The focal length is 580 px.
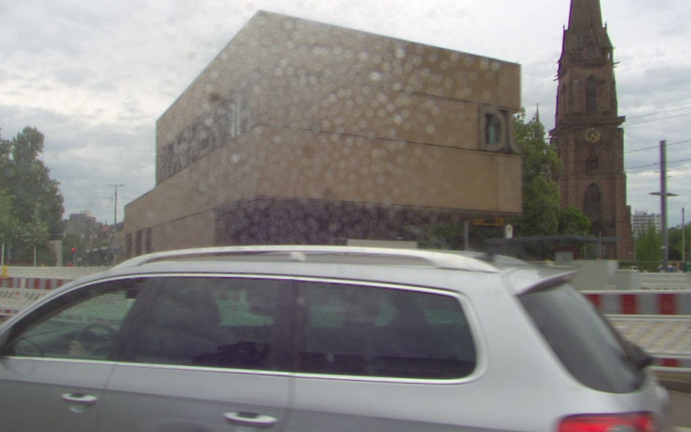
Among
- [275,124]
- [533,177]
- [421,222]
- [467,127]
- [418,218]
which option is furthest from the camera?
[533,177]

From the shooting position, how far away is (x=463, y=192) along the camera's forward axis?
59.4 ft

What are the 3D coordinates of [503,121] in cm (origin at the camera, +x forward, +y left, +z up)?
(1909, -490, 283)

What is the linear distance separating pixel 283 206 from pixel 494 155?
7.02 m

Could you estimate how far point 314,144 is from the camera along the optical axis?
51.4ft

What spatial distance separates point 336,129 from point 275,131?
181cm

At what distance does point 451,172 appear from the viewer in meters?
17.9

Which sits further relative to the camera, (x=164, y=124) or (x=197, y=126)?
(x=164, y=124)

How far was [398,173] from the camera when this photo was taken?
1694 centimetres

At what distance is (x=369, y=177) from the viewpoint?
16.5 m

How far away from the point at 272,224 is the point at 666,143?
66.4ft

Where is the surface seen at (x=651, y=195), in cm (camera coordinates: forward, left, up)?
(2860, -1401, 89)

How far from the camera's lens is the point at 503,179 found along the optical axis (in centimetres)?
1896

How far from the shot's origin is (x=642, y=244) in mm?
65422

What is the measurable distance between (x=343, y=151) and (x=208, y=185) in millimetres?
5162

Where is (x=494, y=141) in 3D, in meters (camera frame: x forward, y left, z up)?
(19.28, -4.70, 2.25)

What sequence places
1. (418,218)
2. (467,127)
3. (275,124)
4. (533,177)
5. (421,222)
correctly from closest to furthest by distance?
1. (275,124)
2. (467,127)
3. (418,218)
4. (421,222)
5. (533,177)

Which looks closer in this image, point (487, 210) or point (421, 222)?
point (487, 210)

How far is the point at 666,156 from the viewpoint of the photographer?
2887 cm

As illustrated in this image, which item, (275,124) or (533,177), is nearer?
(275,124)

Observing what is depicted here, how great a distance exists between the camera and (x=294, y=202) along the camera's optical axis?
15099mm

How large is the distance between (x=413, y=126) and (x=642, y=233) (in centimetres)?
5618

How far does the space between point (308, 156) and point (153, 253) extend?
1348 cm
